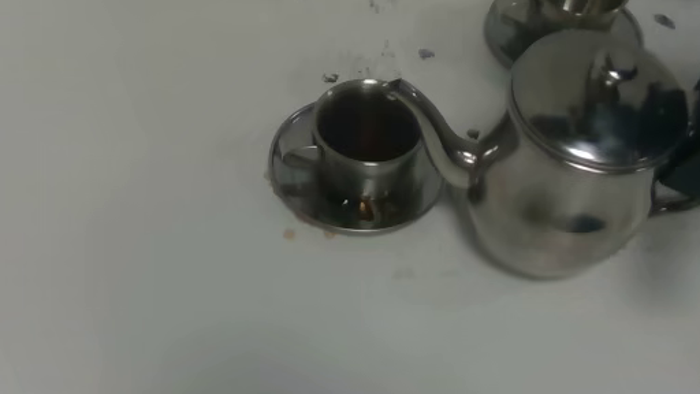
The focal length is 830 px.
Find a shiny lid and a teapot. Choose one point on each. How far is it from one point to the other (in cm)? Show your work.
Shiny lid: at (598, 100), depth ≈ 33.5 cm
Teapot: at (553, 188), depth ≈ 34.9 cm
Offset across the image ≈ 3.6 cm
Depth offset = 34.9 − 33.5 = 1.4 cm
Distance = √(offset across the image² + depth offset²) = √(3.6² + 1.4²) = 3.9 cm
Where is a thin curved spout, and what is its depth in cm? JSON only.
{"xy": [454, 155], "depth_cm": 39.5}
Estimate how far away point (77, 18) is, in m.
0.499
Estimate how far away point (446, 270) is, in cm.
41.9
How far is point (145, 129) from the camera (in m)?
0.457
